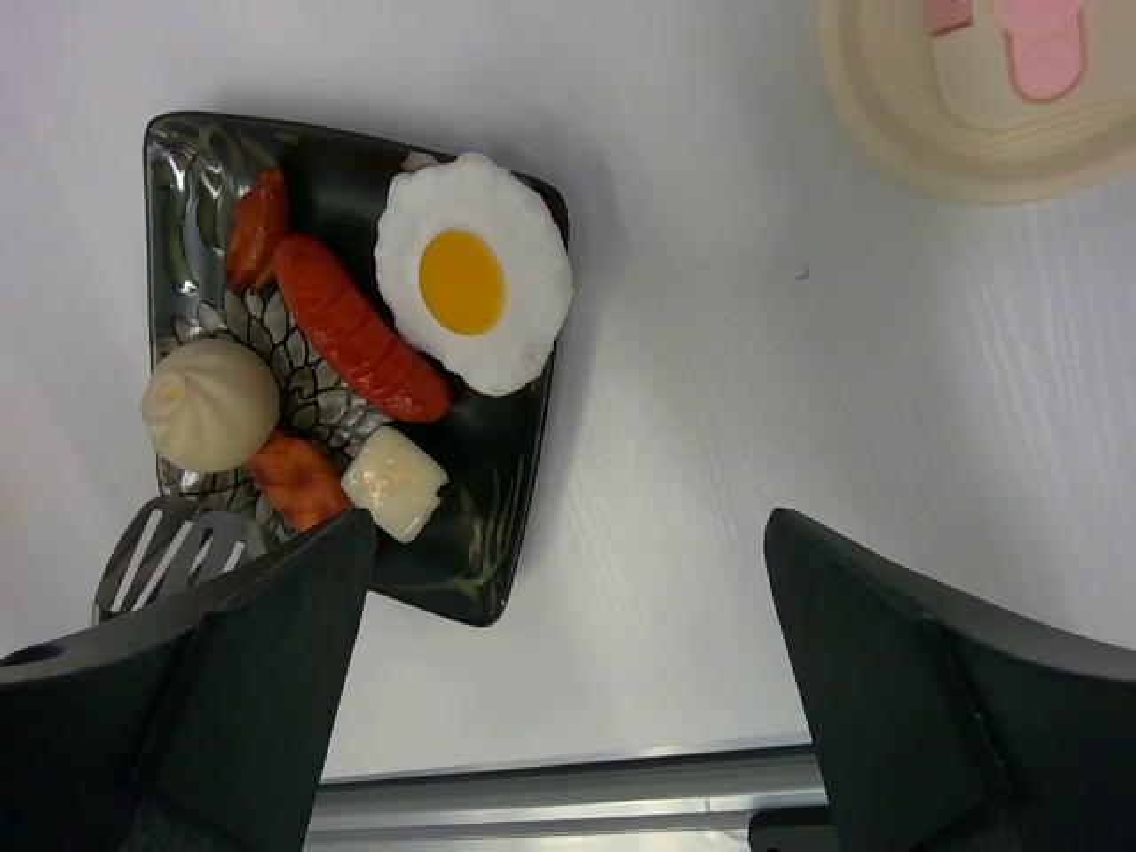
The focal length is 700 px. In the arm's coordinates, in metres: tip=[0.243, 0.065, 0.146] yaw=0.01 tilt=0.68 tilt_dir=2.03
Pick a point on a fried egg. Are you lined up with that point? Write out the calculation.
Fried egg: pixel (471, 258)
Spot straight below the gripper: (686, 396)
Error right in the image ~ -0.074 m
Error up in the image ~ 0.054 m
Image right, in the arm's axes = (cos(yaw), sin(yaw)) = (cos(0.01), sin(0.01)) = (1.000, 0.010)
Image up, in the arm's axes = (-sin(yaw), cos(yaw)) = (-0.010, 1.000)
Move = error right * image right + error up * image up = -0.074 * (1.000, 0.010) + 0.054 * (-0.010, 1.000) = (-0.075, 0.053) m
New position = tip + move = (0.243, 0.065) + (-0.075, 0.053) = (0.168, 0.118) m
Length of the move = sqrt((-0.075)**2 + 0.053**2) = 0.092 m
Lined up (within 0.02 m)? 0.092 >= 0.02, so no
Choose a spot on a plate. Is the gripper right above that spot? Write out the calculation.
Plate: pixel (455, 572)
Spot straight below the gripper: (686, 396)
Error right in the image ~ -0.097 m
Error up in the image ~ -0.082 m
Image right, in the arm's axes = (cos(yaw), sin(yaw)) = (cos(0.01), sin(0.01)) = (1.000, 0.010)
Image up, in the arm's axes = (-sin(yaw), cos(yaw)) = (-0.010, 1.000)
Move = error right * image right + error up * image up = -0.097 * (1.000, 0.010) + (-0.082) * (-0.010, 1.000) = (-0.096, -0.083) m
New position = tip + move = (0.243, 0.065) + (-0.096, -0.083) = (0.147, -0.018) m
Length of the move = sqrt((-0.096)**2 + (-0.083)**2) = 0.127 m
Lined up (within 0.02 m)? 0.127 >= 0.02, so no
